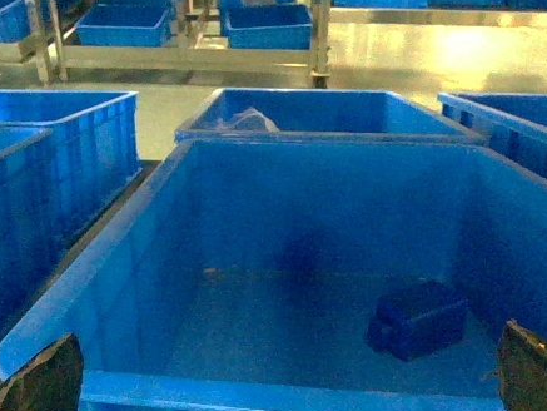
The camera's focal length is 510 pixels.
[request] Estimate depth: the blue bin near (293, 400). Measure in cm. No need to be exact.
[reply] roughly 16 cm
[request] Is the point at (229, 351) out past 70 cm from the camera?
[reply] no
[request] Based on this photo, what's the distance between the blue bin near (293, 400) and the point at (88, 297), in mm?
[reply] roughly 124 mm
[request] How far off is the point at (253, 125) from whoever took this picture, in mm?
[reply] roughly 788 mm
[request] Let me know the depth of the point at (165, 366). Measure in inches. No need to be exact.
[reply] roughly 17 in
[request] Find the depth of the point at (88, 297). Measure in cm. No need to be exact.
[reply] roughly 24 cm
